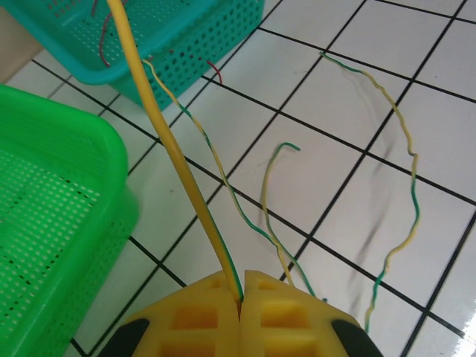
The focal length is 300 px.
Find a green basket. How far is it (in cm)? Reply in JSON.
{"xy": [70, 211], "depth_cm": 32.0}
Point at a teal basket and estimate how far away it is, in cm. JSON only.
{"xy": [182, 33], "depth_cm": 28.0}
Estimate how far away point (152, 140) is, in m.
0.342
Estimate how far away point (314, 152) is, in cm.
29.3
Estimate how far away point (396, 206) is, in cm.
25.5
